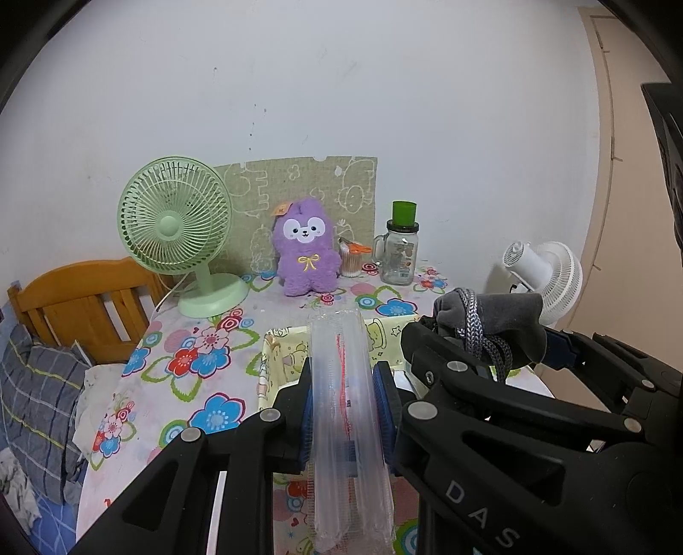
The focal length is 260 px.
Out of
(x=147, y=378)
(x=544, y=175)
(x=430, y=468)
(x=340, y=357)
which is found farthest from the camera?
(x=544, y=175)

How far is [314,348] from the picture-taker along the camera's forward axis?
0.107 m

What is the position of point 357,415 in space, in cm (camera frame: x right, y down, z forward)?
(0.5, 4.2, 8.7)

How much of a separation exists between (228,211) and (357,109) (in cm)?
38.6

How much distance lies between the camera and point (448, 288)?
0.587 meters

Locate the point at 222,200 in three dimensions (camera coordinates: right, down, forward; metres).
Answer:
(-0.201, -0.162, 0.380)

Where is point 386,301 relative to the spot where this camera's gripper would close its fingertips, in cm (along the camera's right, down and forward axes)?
(8.8, -2.9, 40.8)

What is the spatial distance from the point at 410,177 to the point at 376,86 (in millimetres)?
255

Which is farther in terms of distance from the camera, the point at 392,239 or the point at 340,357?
the point at 392,239

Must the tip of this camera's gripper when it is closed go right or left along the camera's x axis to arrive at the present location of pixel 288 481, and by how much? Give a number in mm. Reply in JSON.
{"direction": "left", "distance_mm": 59}

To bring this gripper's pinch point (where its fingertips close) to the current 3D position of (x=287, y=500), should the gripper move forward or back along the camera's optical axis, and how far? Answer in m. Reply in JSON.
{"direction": "forward", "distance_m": 0.078}

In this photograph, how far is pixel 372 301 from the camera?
1.768ft

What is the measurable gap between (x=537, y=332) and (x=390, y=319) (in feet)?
0.772

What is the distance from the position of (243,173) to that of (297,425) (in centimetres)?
60.1

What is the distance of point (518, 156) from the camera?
0.619m

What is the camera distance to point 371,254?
26.92 inches

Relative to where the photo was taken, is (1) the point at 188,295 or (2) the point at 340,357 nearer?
(2) the point at 340,357

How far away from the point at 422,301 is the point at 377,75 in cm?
55.2

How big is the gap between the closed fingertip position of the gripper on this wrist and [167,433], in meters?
0.303

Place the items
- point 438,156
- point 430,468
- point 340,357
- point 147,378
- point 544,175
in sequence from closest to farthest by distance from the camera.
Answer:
point 430,468
point 340,357
point 147,378
point 438,156
point 544,175

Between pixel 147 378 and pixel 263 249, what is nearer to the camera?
pixel 147 378

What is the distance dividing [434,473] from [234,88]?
2.247 ft

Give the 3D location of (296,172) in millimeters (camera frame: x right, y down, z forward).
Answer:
(-110, -293, 555)

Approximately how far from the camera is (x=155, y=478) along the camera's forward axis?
0.045 meters

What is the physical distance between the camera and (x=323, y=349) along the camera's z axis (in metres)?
0.106

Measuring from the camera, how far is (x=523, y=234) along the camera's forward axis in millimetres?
774

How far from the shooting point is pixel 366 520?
0.065 metres
